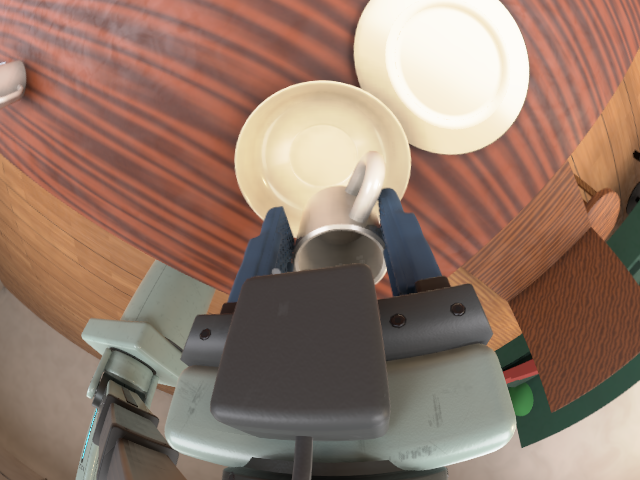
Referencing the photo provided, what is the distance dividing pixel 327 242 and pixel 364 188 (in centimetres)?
8.4

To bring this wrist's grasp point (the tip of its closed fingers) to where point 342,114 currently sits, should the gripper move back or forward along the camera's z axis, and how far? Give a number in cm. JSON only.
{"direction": "forward", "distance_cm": 8.6}

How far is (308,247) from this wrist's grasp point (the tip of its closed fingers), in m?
0.04

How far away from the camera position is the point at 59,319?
2676 mm

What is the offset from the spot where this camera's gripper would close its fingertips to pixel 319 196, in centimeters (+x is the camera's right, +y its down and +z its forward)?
(-0.9, -1.5, 1.5)

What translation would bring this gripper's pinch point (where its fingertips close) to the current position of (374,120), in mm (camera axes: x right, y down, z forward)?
(48, -108, 81)

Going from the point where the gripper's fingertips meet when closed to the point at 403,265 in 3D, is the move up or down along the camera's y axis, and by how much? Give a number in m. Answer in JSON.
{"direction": "down", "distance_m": 0.025}

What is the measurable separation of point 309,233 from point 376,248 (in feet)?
0.18

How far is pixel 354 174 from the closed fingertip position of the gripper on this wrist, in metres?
0.03

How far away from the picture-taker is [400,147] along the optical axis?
0.23 metres

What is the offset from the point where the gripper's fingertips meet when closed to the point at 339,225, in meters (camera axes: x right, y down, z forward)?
(0.002, 0.007, -0.021)

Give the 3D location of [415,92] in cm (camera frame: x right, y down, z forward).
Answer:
(10.2, -15.8, 22.9)

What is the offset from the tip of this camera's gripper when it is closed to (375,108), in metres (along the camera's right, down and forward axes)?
(0.044, -0.109, 0.058)

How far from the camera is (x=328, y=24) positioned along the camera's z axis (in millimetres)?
192

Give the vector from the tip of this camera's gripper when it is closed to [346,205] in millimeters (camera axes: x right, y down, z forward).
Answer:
(8, -6, -4)

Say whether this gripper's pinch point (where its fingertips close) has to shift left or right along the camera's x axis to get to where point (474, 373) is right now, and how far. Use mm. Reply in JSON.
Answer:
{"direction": "right", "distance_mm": 28}

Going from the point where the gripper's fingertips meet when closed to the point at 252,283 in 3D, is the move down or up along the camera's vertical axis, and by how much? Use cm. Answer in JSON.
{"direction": "down", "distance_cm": 2.5}

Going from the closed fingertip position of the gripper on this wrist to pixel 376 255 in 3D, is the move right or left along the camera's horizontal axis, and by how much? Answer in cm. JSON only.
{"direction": "right", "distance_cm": 3.0}

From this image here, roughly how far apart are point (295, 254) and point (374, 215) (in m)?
0.06

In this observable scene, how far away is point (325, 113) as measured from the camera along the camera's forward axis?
0.801 feet
